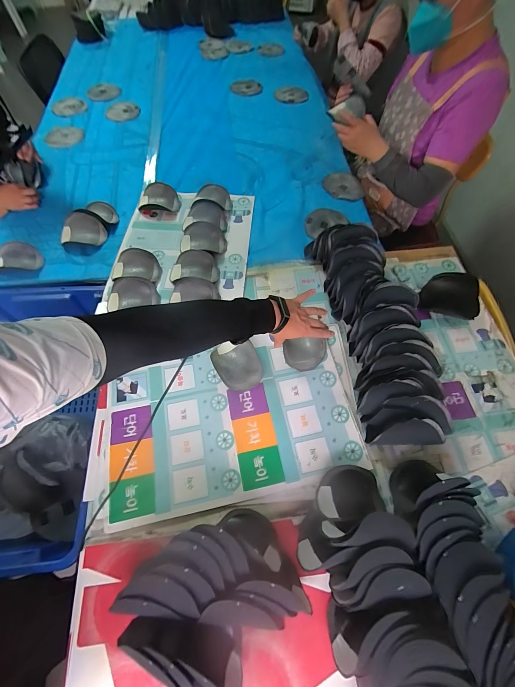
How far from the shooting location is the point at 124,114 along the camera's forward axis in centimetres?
129.0

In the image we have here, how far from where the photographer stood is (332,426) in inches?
24.79

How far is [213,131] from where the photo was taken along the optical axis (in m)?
1.205

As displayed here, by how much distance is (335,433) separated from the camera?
0.621 metres

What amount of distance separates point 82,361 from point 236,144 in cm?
121.2

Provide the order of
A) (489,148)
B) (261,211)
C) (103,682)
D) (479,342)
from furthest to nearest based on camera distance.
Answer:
(489,148)
(261,211)
(479,342)
(103,682)

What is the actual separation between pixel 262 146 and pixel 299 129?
212mm

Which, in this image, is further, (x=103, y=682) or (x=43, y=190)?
(x=43, y=190)

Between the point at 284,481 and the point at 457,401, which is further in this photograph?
the point at 457,401

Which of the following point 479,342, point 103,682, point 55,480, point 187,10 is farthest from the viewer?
point 187,10

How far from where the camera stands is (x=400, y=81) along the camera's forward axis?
1.063 meters

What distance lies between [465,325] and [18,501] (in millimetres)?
1174

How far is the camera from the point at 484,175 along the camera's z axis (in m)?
1.835

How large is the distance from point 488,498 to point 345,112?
1177 mm

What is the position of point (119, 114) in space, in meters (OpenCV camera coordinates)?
(-0.623, -1.032, 1.290)

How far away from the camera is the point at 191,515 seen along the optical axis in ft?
1.835

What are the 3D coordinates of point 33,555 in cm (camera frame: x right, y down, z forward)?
(-44.3, 42.0, 56.7)

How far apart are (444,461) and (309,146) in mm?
1189

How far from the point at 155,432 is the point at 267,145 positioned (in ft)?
3.776

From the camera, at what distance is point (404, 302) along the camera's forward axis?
67.5cm

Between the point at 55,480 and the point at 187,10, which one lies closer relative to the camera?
the point at 55,480

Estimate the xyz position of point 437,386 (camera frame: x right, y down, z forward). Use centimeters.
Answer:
(36.8, 8.8, 58.6)

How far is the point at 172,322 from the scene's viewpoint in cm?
42.1
